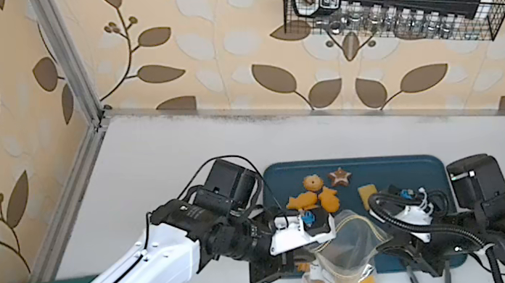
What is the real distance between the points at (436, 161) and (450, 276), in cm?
27.7
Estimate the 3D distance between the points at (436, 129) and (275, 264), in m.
0.638
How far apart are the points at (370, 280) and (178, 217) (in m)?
0.391
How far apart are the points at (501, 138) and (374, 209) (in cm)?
73.6
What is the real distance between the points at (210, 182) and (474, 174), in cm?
33.0
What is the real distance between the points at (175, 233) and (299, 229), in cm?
17.7
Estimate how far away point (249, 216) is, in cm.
69.8
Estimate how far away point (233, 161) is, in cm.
70.5
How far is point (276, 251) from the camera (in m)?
0.728
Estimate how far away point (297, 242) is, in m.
0.718
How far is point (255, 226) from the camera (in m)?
0.724
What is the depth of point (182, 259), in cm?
56.6
